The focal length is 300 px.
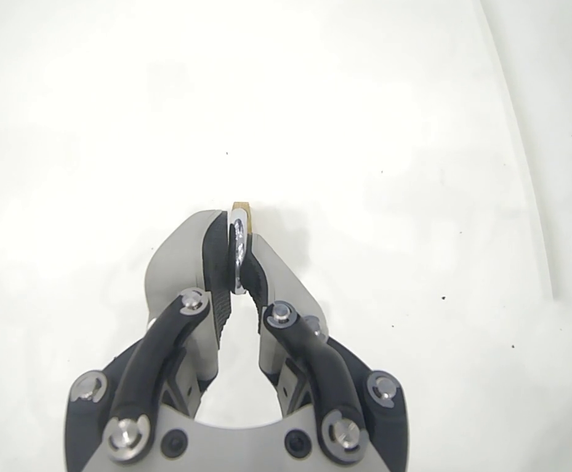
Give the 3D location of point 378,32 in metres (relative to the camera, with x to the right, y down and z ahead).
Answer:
(0.053, -0.118, 0.175)

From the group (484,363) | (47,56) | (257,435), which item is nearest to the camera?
(257,435)

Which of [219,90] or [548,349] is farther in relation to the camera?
[548,349]

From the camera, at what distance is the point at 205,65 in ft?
0.545

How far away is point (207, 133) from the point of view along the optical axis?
169 mm

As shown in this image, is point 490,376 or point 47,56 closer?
point 47,56

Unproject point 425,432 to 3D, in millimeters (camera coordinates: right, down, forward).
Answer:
(90, 127, 196)

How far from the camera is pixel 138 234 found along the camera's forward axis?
0.551ft

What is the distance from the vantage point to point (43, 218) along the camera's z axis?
6.32 inches

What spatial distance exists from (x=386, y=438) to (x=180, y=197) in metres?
0.149

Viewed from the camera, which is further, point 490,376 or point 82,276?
point 490,376

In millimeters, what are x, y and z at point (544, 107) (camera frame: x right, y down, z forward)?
(155, -77, 187)

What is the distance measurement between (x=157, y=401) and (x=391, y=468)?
0.176 ft

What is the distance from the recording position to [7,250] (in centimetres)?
15.9

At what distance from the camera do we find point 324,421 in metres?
0.063

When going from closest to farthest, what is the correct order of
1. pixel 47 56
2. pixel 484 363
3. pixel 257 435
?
pixel 257 435 → pixel 47 56 → pixel 484 363

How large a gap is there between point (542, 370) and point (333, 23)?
254 mm

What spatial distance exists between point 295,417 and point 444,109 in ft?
0.612

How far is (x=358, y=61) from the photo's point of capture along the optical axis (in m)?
0.175

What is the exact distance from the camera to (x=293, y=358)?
0.081 m

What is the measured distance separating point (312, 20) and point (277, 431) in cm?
20.0

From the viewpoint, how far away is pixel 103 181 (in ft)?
0.537

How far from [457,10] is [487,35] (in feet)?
0.078
